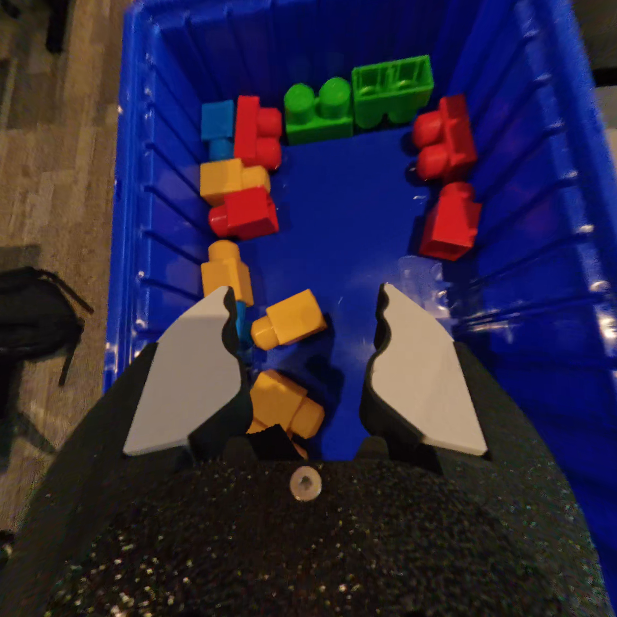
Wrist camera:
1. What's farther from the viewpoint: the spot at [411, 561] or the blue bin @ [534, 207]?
My answer is the blue bin @ [534, 207].
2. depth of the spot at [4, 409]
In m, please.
1.065 m or so.
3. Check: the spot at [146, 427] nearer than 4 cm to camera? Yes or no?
No
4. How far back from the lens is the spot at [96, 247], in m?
About 1.158 m from the camera.
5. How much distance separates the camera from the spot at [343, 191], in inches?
9.8 in or so.
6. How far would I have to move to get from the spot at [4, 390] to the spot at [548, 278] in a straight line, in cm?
Roughly 169.1 cm.
